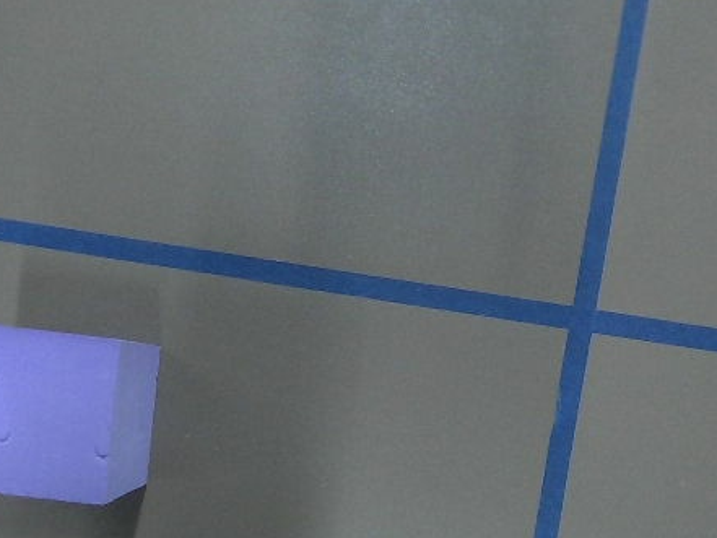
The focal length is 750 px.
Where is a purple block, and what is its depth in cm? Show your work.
Location: (49, 415)
Endpoints: (40, 497), (58, 333)
Apparent span = √((58 − 40)² + (497 − 333)²) = 165 px
Real span ≈ 6.0 cm
Distance from the camera = focal length × real span / apparent span = 750 × 6.0 / 165 = 27.3 cm
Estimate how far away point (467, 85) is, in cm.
32.7
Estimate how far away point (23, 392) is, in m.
0.273
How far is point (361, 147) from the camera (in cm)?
32.9
